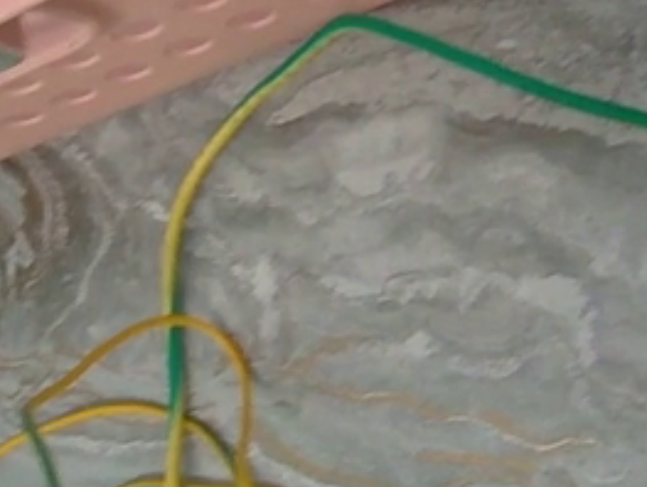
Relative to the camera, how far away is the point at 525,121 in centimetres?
17.4

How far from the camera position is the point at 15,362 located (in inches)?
9.08

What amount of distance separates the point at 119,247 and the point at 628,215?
0.367ft

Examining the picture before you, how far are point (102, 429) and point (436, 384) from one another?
81 millimetres

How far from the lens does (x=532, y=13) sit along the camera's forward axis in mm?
174

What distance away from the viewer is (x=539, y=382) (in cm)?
17.1

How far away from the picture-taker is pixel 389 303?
7.31 inches

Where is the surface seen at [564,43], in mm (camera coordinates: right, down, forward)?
(44, -36, 171)

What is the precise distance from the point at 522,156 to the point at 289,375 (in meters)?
0.06

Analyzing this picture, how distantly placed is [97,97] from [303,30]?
0.04 meters

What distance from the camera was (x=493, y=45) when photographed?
17.8cm

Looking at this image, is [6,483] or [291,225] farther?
[6,483]

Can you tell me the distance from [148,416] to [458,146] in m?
0.09

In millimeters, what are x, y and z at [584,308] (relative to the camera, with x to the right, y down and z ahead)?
(46, 11, 168)

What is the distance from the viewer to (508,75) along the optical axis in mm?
176

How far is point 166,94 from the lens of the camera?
21.3 centimetres

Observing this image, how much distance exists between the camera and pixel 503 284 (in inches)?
6.89

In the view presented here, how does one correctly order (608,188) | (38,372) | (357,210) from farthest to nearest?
(38,372) > (357,210) > (608,188)

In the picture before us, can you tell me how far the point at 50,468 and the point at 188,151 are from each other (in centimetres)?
8.1

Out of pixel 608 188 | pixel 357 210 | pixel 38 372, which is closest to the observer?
pixel 608 188

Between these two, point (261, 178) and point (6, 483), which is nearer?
point (261, 178)

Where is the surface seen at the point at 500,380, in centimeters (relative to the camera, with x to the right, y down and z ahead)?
(3.2, 2.5, 17.5)

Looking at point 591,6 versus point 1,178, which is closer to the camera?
point 591,6
